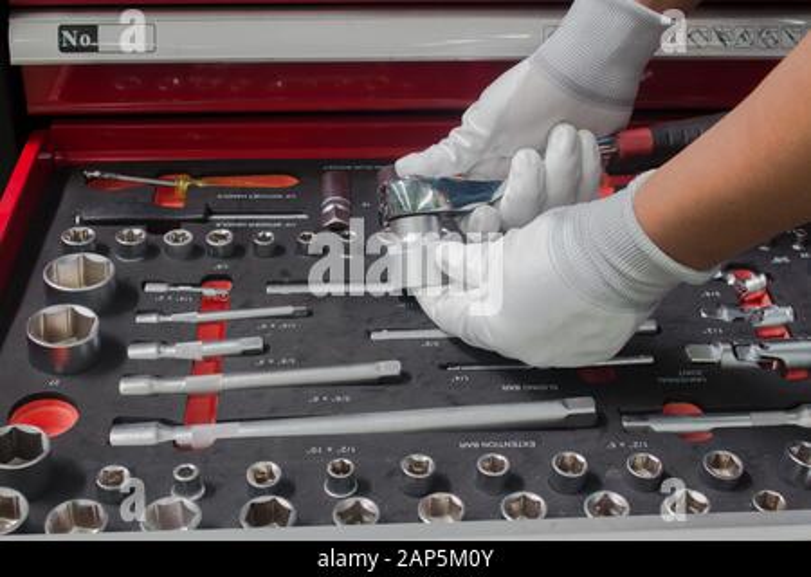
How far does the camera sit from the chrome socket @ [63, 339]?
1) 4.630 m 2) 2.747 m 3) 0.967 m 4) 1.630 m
3) 0.967 m
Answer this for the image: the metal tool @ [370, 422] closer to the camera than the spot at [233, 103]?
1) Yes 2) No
1) Yes
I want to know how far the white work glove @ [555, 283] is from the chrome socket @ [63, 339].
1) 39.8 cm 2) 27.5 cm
2) 27.5 cm
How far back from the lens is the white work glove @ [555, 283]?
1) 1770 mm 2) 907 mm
2) 907 mm
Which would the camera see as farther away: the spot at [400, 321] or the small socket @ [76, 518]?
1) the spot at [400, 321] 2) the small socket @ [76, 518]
1) the spot at [400, 321]
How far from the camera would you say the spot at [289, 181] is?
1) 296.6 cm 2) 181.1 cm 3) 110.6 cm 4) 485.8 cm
3) 110.6 cm
